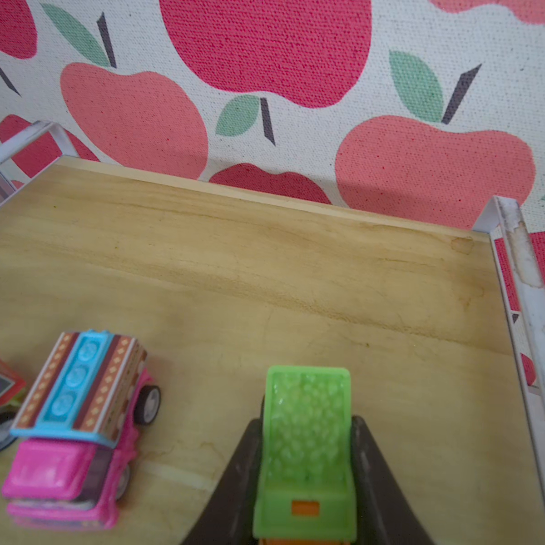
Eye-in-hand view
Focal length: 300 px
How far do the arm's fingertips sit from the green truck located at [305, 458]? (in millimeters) 14 mm.
